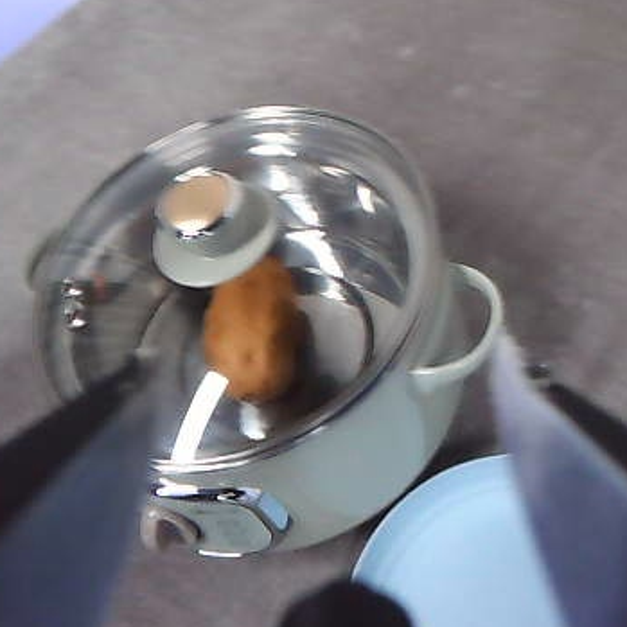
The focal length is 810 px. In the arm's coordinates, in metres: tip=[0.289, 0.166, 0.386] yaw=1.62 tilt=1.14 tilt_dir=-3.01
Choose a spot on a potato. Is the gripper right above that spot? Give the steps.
Potato: at (256, 327)
Spot straight below the gripper: below the picture
Error right in the picture ≈ -0.092 m
Error up in the picture ≈ 0.207 m
Picture right, in the arm's axes = (cos(yaw), sin(yaw)) = (cos(1.62), sin(1.62)) = (-0.049, 0.999)
Picture up, in the arm's axes = (-sin(yaw), cos(yaw)) = (-0.999, -0.049)
Move = error right × picture right + error up × picture up = -0.092 × (-0.049, 0.999) + 0.207 × (-0.999, -0.049) = (-0.202, -0.102) m
New position = tip + move = (0.289, 0.166) + (-0.202, -0.102) = (0.087, 0.064) m
Distance to move = √((-0.202)² + (-0.102)²) = 0.226 m
Lined up (within 0.02 m)? 0.226 ≥ 0.02, so no
